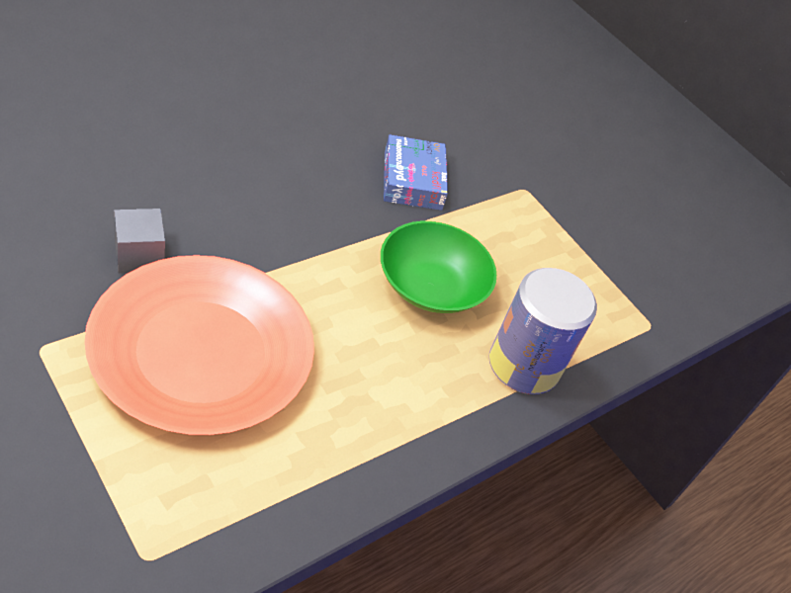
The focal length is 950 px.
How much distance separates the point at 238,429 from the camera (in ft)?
2.642

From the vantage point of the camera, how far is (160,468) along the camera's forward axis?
0.791 m

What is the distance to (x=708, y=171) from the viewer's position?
4.011 feet

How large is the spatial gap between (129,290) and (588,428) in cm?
106.5

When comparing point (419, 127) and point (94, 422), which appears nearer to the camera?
point (94, 422)

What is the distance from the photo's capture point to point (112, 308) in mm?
866

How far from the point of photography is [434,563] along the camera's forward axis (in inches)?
58.67

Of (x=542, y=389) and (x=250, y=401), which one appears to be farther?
(x=542, y=389)

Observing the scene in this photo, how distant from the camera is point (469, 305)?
937mm

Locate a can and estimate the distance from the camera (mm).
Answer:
(542, 330), 849 mm

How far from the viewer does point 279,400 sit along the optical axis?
83.5 cm

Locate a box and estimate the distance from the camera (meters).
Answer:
(415,173), 1.060 meters

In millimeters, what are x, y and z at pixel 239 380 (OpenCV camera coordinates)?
(-141, 76, 860)

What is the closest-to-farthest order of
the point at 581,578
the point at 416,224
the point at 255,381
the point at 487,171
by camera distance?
the point at 255,381 → the point at 416,224 → the point at 487,171 → the point at 581,578

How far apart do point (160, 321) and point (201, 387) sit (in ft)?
0.273

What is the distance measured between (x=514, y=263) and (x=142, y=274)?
0.396m

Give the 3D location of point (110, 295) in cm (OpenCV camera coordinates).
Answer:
(-26.2, -0.1, 87.1)

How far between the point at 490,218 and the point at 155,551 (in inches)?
20.93

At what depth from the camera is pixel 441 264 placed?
100.8cm
